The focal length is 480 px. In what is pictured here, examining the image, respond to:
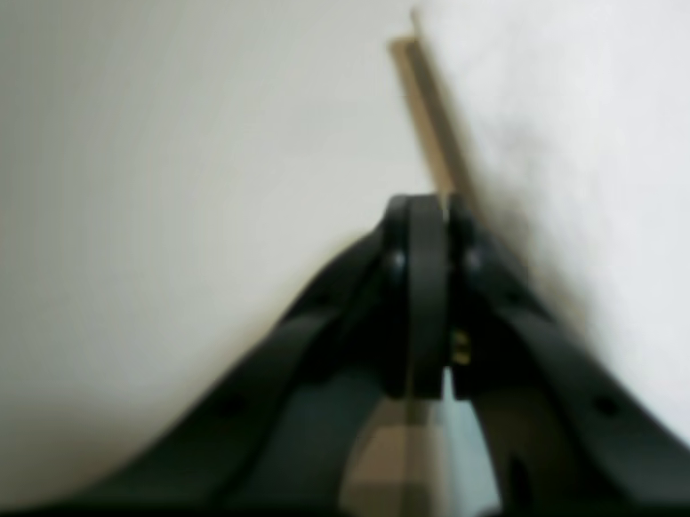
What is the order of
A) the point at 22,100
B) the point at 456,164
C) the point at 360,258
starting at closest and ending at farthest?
the point at 360,258 < the point at 456,164 < the point at 22,100

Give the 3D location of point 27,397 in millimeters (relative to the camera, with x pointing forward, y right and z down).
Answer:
(171, -99, 44)

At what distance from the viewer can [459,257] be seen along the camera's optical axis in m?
0.097

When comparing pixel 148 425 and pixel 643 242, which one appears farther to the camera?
pixel 148 425

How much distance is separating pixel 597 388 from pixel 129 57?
7.39 inches

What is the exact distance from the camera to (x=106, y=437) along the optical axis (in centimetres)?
16.0

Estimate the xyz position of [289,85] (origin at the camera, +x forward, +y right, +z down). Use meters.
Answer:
(0.161, -0.017, -0.056)

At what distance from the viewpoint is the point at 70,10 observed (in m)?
0.198

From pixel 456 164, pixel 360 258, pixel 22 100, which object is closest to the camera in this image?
pixel 360 258

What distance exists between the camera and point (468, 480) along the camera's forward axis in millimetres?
118

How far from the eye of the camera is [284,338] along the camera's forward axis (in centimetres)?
7.8

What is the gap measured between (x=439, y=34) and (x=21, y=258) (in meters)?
0.156

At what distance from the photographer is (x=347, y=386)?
0.087m

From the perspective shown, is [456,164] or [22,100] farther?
[22,100]

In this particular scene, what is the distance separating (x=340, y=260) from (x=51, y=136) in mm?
142

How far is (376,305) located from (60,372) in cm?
12.5

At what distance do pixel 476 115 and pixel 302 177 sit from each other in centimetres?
5.8

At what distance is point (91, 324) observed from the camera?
0.554 feet

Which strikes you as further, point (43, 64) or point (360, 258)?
point (43, 64)

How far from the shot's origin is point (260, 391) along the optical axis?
2.69 inches

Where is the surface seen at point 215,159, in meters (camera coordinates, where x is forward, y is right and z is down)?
(0.165, -0.041, -0.032)

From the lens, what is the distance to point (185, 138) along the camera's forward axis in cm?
17.0

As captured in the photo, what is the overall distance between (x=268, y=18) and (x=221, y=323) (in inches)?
4.04
